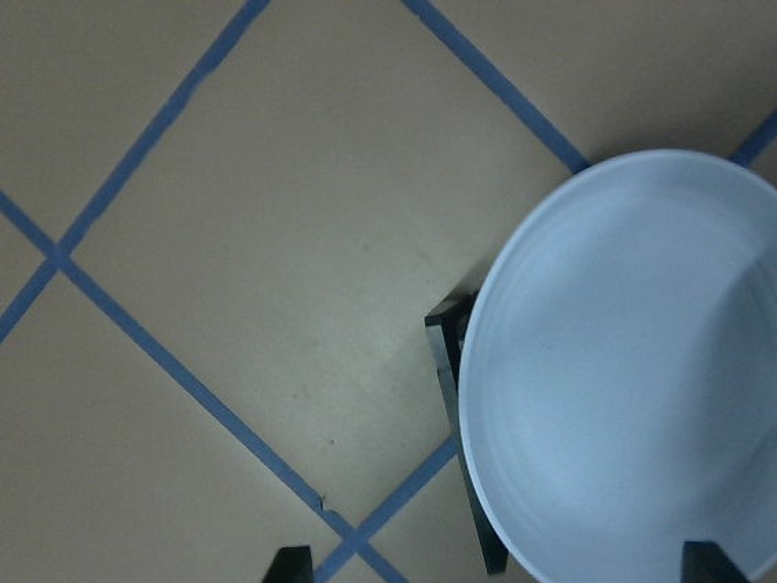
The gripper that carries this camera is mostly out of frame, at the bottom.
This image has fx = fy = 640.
[request] The blue plate at column 647, row 384 — how far ahead of the fingertips along the approach axis, in meters? Digits only.
[reply] 0.149
[request] Gripper needs to face the blue plate at column 647, row 384. What's the shift across and up/down, in meters?
[reply] right: 0.086 and up: 0.017
